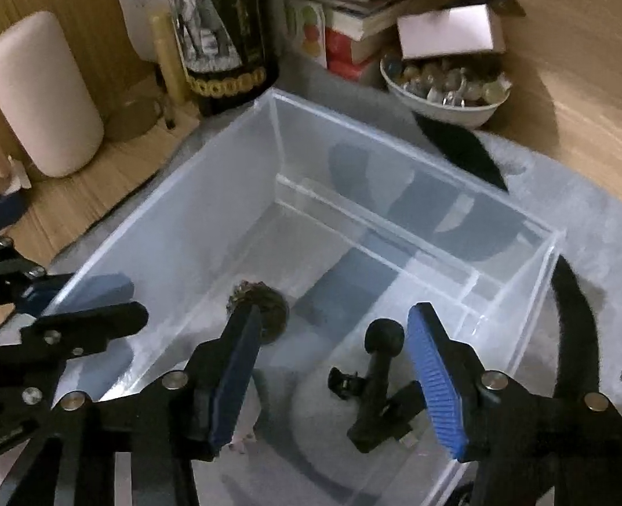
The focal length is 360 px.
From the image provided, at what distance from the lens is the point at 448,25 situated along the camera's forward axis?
20.2 centimetres

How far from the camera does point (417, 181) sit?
159 millimetres

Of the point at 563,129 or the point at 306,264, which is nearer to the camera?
the point at 306,264

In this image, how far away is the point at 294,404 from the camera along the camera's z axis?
17.1 cm

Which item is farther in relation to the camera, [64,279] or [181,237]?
[181,237]

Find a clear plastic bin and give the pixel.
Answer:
(545, 270)

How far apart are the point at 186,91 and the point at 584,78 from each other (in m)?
0.377

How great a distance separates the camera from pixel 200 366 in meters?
0.086

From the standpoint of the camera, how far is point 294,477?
151mm

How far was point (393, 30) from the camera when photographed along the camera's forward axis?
0.241 meters

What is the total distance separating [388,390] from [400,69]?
0.228m

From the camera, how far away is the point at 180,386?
77 millimetres

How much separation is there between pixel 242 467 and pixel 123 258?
11.6 centimetres

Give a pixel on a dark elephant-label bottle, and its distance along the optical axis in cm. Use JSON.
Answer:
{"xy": [214, 9], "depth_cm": 18.5}

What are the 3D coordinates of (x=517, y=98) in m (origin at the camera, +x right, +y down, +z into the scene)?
(0.192, -0.141, 0.269)

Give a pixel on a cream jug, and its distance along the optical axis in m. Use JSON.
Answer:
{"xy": [40, 102], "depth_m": 0.217}

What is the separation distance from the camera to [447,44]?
212 mm

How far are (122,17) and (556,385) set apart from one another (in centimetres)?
50.1

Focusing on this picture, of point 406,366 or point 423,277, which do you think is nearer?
point 406,366

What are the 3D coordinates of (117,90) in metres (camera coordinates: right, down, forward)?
(-0.234, -0.187, 0.349)
